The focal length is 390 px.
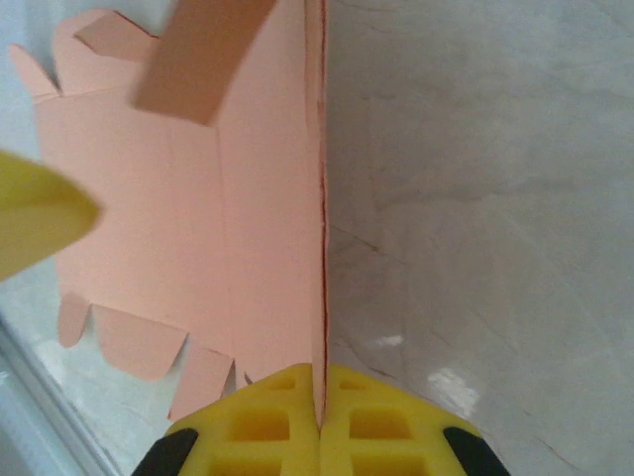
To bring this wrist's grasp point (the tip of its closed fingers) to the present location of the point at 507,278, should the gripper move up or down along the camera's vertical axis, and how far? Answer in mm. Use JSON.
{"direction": "up", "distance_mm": 22}

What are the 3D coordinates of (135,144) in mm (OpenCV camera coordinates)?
(-100, -54, 219)

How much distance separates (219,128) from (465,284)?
0.132m

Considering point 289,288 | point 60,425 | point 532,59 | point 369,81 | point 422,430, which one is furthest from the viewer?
point 60,425

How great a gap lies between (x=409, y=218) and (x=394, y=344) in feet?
0.173

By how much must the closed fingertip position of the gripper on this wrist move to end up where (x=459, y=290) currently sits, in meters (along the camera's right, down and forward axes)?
(0.053, -0.016, 0.050)

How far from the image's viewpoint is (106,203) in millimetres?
242

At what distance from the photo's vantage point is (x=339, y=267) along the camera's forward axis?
16.7 centimetres

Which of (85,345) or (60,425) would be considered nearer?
(85,345)

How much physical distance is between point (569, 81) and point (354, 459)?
12.1 centimetres

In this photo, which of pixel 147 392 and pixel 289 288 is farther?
pixel 147 392

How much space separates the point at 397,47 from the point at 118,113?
16.4cm

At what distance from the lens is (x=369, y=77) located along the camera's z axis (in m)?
0.146

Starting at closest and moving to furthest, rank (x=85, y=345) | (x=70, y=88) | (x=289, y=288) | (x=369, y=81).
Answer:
(x=369, y=81), (x=289, y=288), (x=70, y=88), (x=85, y=345)

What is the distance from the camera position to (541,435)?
13.7 centimetres

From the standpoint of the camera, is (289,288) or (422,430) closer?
(422,430)

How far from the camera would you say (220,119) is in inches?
7.42

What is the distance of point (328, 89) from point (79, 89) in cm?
17.3

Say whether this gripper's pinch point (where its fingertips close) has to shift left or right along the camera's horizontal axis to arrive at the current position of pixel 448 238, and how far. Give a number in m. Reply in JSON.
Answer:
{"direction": "right", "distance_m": 0.048}

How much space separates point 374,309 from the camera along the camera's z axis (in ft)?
0.532

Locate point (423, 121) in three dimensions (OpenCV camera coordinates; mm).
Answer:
(40, -42, 139)

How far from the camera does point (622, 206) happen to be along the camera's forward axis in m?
0.114

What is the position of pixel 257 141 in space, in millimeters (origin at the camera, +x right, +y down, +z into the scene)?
(-26, -46, 181)

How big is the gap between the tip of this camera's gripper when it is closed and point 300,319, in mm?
91

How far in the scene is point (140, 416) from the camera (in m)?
0.270

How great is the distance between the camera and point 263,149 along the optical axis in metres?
0.180

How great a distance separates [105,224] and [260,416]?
218mm
